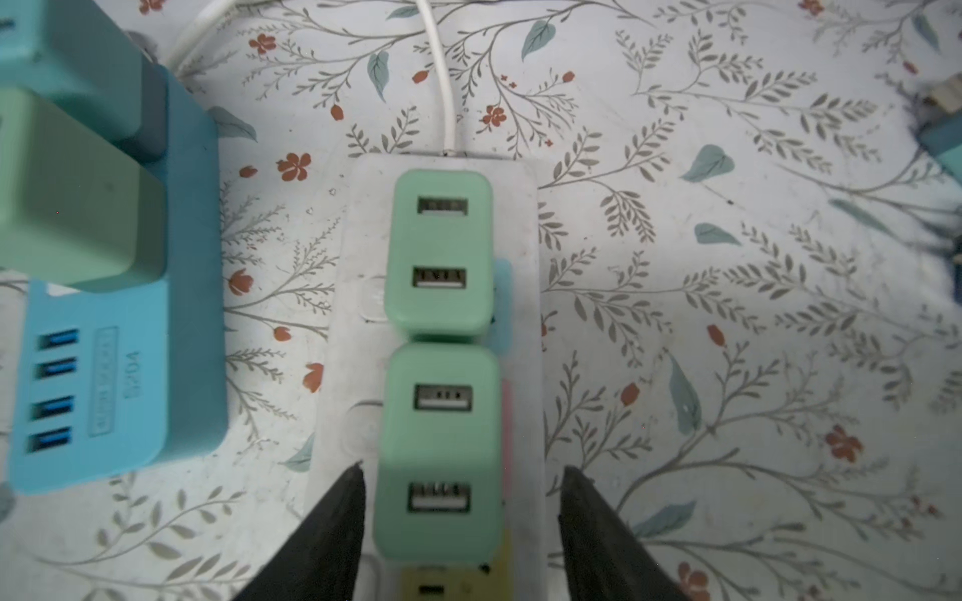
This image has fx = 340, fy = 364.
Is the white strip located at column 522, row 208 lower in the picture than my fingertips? no
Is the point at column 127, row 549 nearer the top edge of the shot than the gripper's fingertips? no
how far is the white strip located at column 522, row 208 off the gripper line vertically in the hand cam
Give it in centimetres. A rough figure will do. 5 centimeters up
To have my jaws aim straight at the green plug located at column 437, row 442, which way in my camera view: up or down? up
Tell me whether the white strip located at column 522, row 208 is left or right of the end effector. right
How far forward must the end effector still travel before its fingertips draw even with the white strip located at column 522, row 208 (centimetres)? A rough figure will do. 7 centimeters
